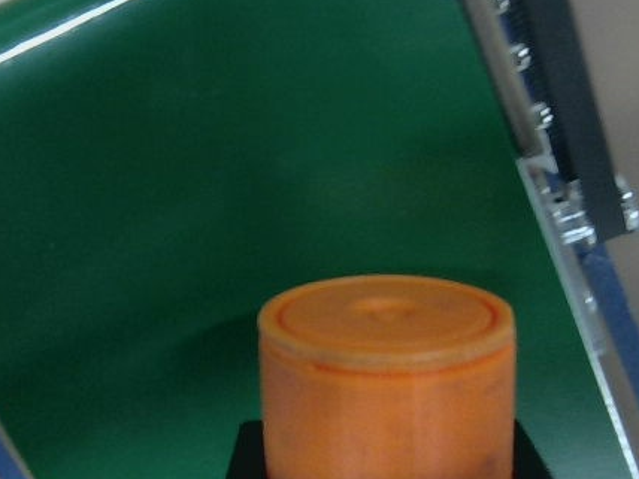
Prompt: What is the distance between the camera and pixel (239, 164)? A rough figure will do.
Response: approximately 16cm

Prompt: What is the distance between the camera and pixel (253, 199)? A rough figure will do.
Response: approximately 16cm

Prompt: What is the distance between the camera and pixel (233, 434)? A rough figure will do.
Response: approximately 18cm

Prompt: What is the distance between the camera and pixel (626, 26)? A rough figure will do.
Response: approximately 21cm

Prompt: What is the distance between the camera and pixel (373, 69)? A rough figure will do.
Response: approximately 15cm

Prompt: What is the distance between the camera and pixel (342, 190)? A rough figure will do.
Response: approximately 16cm

